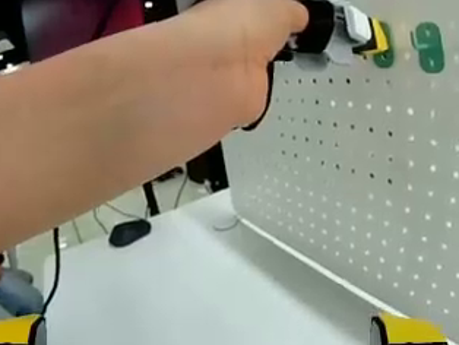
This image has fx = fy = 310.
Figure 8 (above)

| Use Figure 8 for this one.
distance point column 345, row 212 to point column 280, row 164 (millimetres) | 135 |
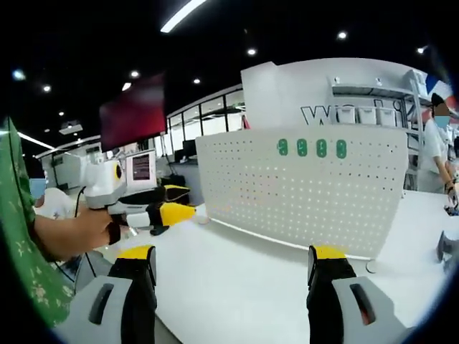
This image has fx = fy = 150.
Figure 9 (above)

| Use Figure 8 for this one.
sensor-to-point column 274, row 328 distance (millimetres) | 360 |
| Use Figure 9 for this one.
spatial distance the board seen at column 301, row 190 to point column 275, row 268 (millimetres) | 232 |
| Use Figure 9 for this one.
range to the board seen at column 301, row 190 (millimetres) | 379 |
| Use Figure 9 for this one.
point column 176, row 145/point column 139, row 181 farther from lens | point column 176, row 145 |
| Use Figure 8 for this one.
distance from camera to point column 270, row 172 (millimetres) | 493 |
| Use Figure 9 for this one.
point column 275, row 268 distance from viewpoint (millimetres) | 359 |
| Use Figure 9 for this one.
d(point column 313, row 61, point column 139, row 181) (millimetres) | 3108 |
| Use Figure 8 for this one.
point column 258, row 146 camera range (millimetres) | 503 |
